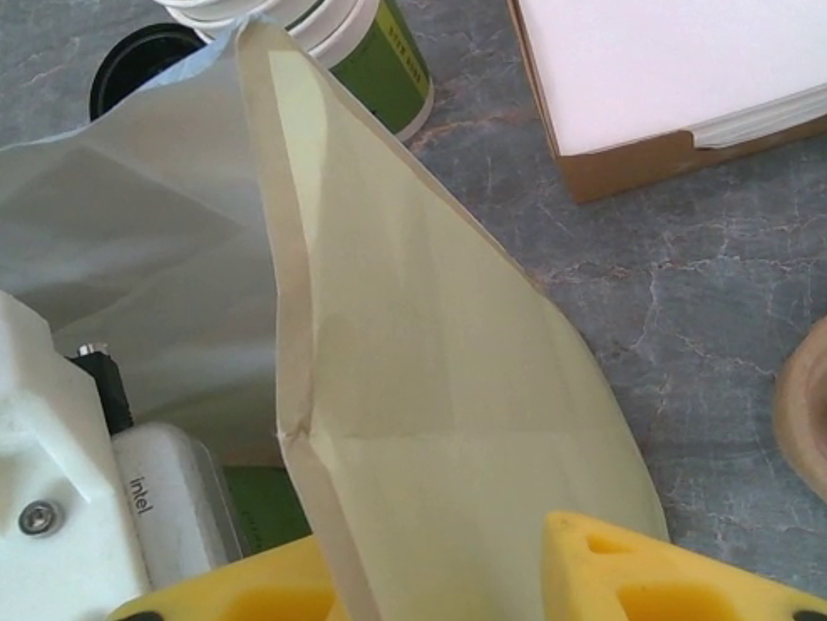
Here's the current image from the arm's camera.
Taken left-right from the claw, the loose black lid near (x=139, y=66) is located 20.1 centimetres to the left.
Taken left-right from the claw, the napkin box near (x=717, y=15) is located 11.1 centimetres to the right.
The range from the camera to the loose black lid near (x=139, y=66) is 39.1 centimetres.
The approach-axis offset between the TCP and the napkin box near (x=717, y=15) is 25.3 centimetres.
